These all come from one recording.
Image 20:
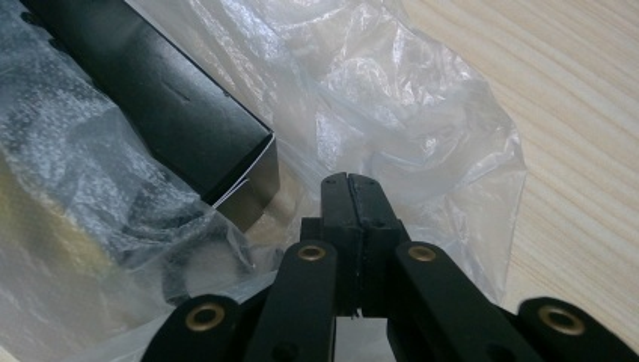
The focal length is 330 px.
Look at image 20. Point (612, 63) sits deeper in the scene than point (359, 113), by 3.2 cm.
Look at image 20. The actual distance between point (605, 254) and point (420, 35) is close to 12.9 cm.
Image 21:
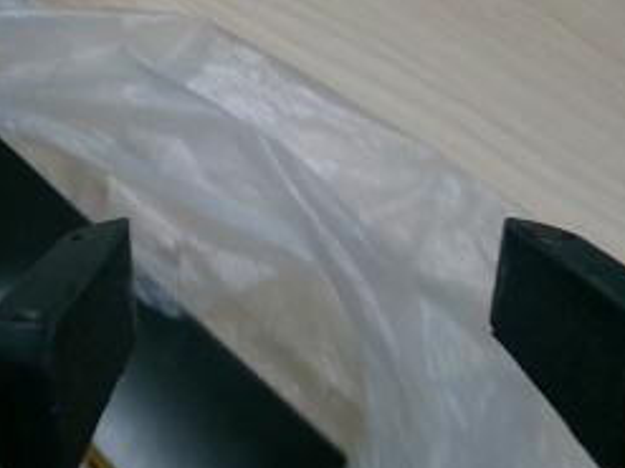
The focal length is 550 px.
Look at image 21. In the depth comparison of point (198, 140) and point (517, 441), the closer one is point (517, 441).
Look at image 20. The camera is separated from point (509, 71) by 16.3 cm.
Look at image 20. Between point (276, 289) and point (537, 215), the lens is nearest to point (276, 289).
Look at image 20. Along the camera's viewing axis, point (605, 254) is 14.3 cm out.
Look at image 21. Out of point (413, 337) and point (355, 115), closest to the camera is point (413, 337).
